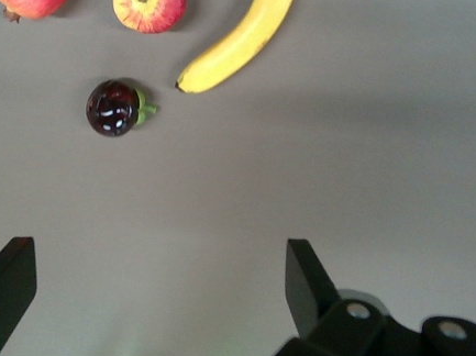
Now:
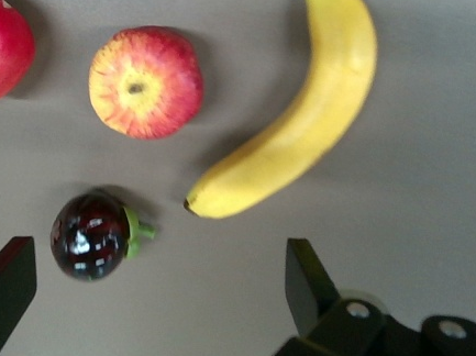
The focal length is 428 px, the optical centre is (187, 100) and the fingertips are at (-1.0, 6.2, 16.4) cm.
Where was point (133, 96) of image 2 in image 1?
[141, 3]
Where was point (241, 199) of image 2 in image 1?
[212, 77]
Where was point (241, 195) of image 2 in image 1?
[212, 74]
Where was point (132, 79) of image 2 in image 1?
out of view
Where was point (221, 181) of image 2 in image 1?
[199, 66]
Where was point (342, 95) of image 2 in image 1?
[276, 2]
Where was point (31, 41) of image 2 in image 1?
out of view
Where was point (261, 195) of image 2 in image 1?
[225, 74]
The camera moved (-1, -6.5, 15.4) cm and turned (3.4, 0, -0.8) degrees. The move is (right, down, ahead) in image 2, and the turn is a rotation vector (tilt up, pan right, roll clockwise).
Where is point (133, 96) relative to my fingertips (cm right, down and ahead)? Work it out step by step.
Match in image 1: (141, 3)
Lens distortion: small
Corrected for the turn = (141, 3) rotated by (-3.4, 0, 0.8) degrees = (143, 29)
Shift in y = 29 - 96 = -67 px
Pixels from centre = 29 - 100 = -71 px
Depth = (focal length × move down - pixels from centre × move ahead) / shift = (428 × (-6.5) - (-71) × 15.4) / (-67) = (-2782 - (-1093.4)) / (-67) = -1688.6 / (-67) = 25.2 cm
Right of the camera = (x - centre x) × depth / focal length = (133 - 187) × 25.2 / 428 = -3.2 cm
Down from the camera = (y - centre y) × depth / focal length = (96 - 100) × 25.2 / 428 = -0.2 cm
From the fingertips = (right, down, depth) - fingertips = (-3.2, -0.2, 25.2) - (-1.0, 6.2, 16.4) = (-2.2, -6.4, 8.8) cm
Between the fingers? no
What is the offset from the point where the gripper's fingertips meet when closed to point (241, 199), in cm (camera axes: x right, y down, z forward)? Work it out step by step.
Match in image 1: (212, 77)
Lens distortion: small
Corrected for the turn = (212, 77) rotated by (-3.4, 0, 0.8) degrees = (212, 103)
Shift in y = 103 - 199 = -96 px
Pixels from centre = 103 - 100 = 3 px
Depth = (focal length × move down - pixels from centre × move ahead) / shift = (428 × (-6.5) - 3 × 15.4) / (-96) = (-2782 - 46.2) / (-96) = -2828.2 / (-96) = 29.5 cm
Right of the camera = (x - centre x) × depth / focal length = (241 - 187) × 29.5 / 428 = 3.7 cm
Down from the camera = (y - centre y) × depth / focal length = (199 - 100) × 29.5 / 428 = 6.8 cm
From the fingertips = (right, down, depth) - fingertips = (3.7, 6.8, 29.5) - (-1.0, 6.2, 16.4) = (4.7, 0.6, 13.1) cm
Between the fingers? no
